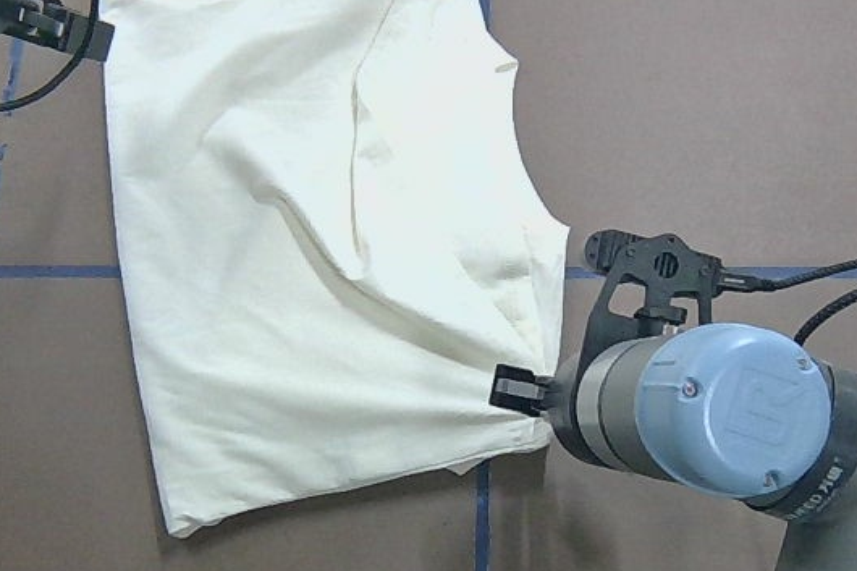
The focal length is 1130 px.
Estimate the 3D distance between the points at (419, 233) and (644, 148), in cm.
20.3
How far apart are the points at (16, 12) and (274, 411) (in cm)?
31.3
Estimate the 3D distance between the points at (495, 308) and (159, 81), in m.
0.346
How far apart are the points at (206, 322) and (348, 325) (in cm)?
10.8
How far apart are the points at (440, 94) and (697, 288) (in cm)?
38.4
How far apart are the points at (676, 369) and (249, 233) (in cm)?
49.1
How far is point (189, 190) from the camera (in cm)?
90.1
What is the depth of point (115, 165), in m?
0.921
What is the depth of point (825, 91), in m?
0.968
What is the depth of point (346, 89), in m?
0.941
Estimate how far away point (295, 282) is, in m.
0.872
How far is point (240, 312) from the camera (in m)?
0.856
